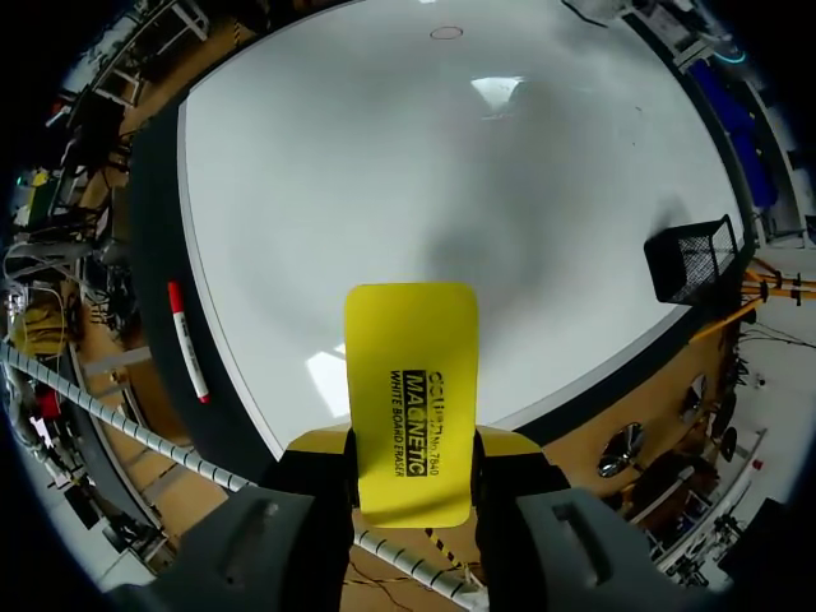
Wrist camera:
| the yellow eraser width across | 4 cm. |
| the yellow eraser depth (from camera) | 9 cm. |
